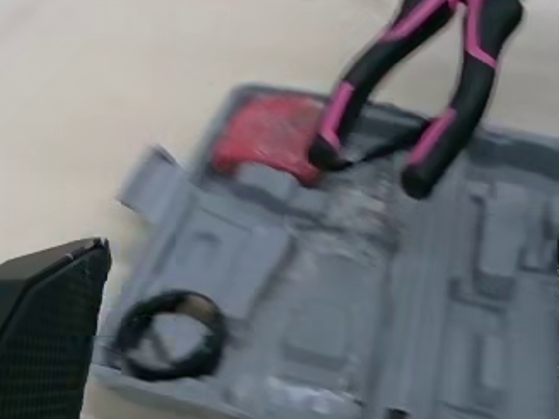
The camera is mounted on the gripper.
1. What's the camera depth reading for the spot at pixel (408, 275)?
Its depth is about 312 millimeters.
2. I wonder if the spot at pixel (357, 104) is further away from the camera than the spot at pixel (266, 390). True or false?
true
3. For this image, determine the depth of the spot at pixel (115, 188).
About 356 millimeters.
